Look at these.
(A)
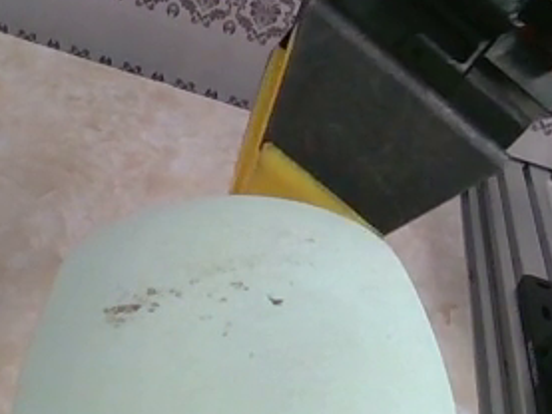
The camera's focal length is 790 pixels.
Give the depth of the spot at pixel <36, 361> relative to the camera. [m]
approx. 0.069 metres
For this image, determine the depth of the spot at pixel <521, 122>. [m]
approx. 0.185 metres
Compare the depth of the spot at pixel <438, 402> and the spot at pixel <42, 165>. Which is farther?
the spot at pixel <42, 165>
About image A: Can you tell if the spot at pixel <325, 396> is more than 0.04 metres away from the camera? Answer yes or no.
yes
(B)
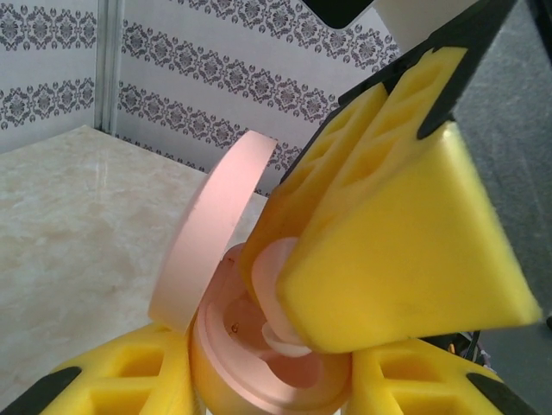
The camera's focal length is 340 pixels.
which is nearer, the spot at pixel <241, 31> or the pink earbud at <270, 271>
the pink earbud at <270, 271>
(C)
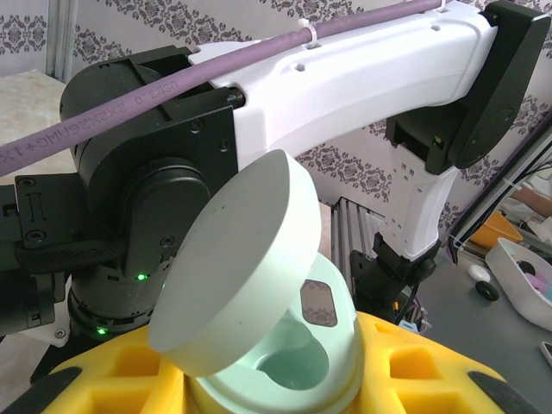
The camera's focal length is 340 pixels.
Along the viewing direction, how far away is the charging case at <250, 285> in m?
approx. 0.062 metres
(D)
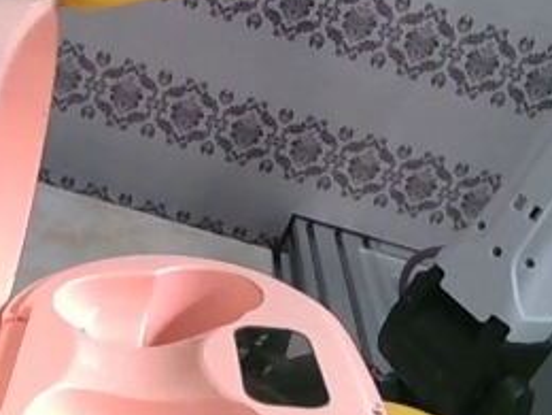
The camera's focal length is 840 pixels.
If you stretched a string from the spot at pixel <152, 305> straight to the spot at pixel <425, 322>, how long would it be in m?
approx. 0.411 metres
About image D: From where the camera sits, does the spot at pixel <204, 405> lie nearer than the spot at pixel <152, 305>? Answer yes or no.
yes
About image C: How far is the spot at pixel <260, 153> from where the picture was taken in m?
approx. 0.158 metres
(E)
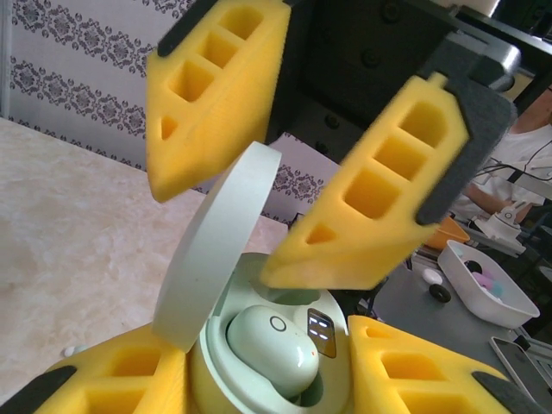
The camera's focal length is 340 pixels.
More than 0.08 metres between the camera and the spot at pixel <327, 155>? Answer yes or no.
yes
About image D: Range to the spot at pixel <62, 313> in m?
approx. 0.097 metres
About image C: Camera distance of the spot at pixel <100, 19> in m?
approx. 0.718 metres
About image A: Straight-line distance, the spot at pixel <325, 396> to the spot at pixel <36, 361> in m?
approx. 0.026 metres
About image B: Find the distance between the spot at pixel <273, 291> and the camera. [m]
approx. 0.070 metres
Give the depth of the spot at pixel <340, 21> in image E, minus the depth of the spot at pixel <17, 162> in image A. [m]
-0.466 metres
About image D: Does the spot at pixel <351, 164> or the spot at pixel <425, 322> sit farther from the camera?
the spot at pixel <351, 164>
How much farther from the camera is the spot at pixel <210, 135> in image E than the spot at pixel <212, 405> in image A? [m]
0.030 metres
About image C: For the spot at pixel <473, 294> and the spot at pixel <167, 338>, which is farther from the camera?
the spot at pixel <473, 294>
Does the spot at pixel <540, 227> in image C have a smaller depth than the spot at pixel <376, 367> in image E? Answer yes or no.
no
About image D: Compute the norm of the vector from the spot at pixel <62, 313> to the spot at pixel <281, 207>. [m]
approx. 0.734 metres
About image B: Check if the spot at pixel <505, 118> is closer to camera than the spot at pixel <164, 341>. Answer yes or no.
yes
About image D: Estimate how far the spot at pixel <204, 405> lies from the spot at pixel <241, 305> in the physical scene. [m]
approx. 0.023 metres
